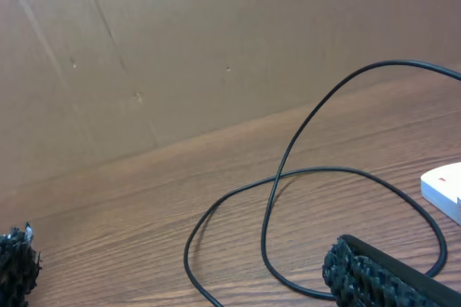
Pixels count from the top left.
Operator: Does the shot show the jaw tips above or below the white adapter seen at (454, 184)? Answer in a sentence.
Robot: In the shot, the jaw tips are below the white adapter seen at (454, 184).
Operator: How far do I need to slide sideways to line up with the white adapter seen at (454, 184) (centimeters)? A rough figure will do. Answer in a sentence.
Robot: To line the gripper up with the white adapter seen at (454, 184), it needs to move 25 centimeters to the right.
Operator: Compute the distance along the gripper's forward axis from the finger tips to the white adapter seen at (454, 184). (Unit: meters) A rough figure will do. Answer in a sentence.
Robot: The axial distance from the jaws to the white adapter seen at (454, 184) is 0.17 meters.
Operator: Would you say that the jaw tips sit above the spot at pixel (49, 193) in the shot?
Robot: No.
